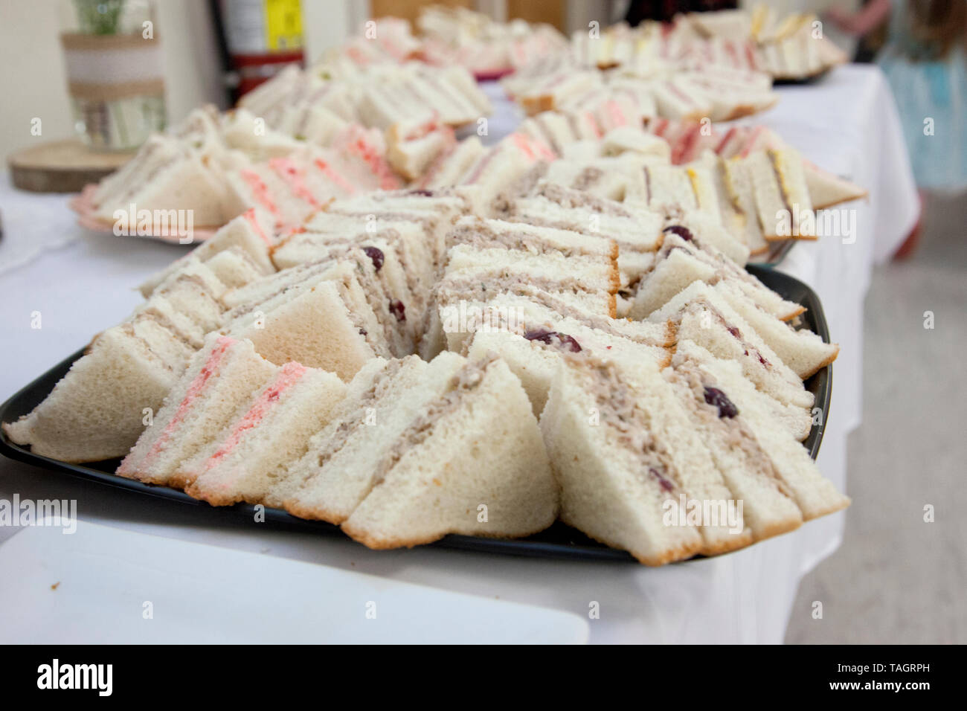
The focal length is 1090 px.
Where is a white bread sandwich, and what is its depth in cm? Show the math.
Pixel: (431, 457)
Edges: (289, 475), (542, 444)
Apparent span = sqrt((542 - 289)^2 + (475 - 444)^2) = 255 px
Real span ≈ 11.6 cm
Distance from the camera = focal length * real span / apparent span = 1090 * 11.6 / 255 = 49.6 cm
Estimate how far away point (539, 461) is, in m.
0.501
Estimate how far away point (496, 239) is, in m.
0.658
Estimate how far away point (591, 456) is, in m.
0.481
